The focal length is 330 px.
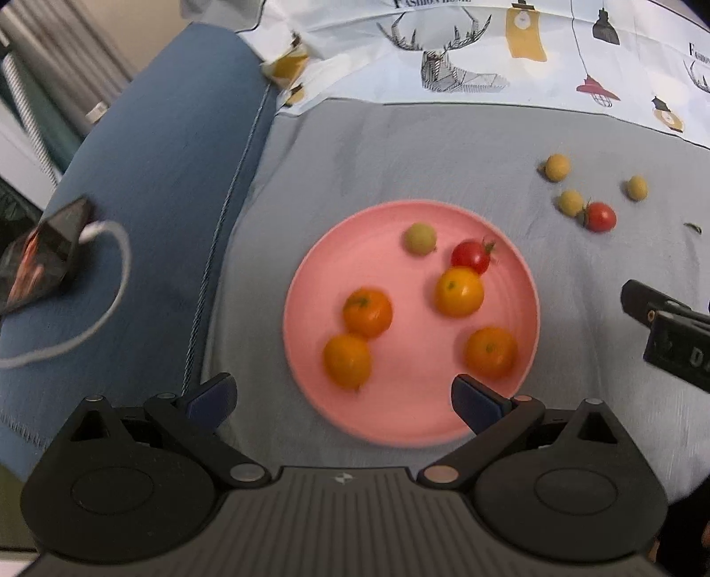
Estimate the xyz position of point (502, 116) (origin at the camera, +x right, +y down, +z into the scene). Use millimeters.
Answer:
(191, -221, 329)

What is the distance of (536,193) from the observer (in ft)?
0.929

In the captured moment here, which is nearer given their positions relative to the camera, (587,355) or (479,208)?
(587,355)

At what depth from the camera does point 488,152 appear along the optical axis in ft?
1.029

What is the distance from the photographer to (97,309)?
173 millimetres

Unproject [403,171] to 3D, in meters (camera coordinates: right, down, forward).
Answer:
(0.059, -0.131, 0.326)

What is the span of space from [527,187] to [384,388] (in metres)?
0.243

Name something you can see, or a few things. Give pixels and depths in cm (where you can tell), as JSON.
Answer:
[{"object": "red tomato", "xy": [471, 256], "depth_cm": 24.5}, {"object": "phone", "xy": [40, 262]}, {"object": "pink plate", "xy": [400, 417], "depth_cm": 22.8}, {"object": "blue cushion", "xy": [169, 187], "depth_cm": 24.4}, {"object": "printed white cloth", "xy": [488, 49], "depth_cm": 36.5}, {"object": "pale green fruit", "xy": [420, 239], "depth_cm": 26.9}]

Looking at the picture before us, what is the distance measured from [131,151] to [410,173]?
27.8 centimetres

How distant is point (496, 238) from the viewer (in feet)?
0.811

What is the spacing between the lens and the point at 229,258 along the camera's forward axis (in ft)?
0.986

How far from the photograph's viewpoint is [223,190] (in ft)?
1.043

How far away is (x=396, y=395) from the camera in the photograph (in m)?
0.237

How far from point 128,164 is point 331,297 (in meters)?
0.217

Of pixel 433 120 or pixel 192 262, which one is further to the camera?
pixel 433 120

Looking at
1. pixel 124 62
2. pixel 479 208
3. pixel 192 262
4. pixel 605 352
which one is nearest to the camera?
pixel 605 352

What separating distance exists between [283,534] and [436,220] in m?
0.269

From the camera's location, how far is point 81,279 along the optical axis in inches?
6.86
